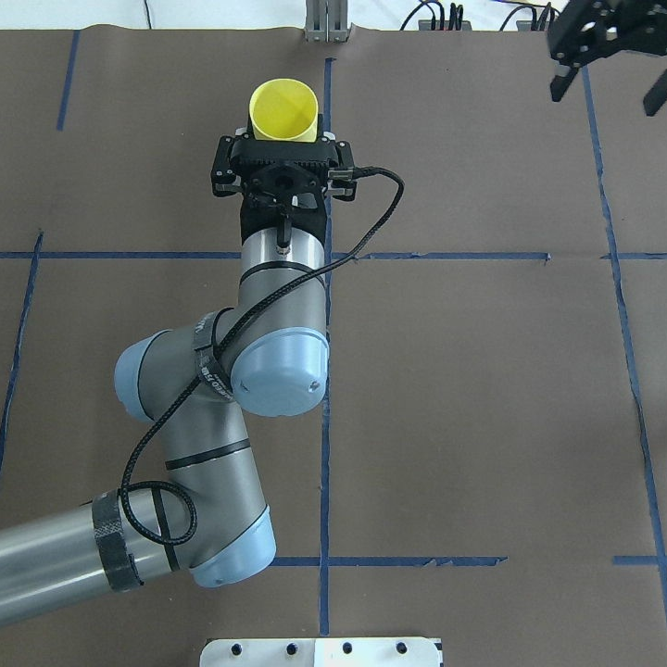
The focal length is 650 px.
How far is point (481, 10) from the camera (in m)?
1.196
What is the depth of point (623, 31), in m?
0.505
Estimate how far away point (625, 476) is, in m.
0.792
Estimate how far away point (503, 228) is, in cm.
91.4
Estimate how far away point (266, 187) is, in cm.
52.9
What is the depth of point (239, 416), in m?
0.570
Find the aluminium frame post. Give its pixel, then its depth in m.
(327, 21), 0.993 m
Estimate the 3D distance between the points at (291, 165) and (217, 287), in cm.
39.4
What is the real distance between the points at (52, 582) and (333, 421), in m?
0.390
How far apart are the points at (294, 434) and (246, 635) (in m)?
0.232
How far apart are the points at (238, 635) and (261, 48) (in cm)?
84.3
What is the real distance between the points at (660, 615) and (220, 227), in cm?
73.3
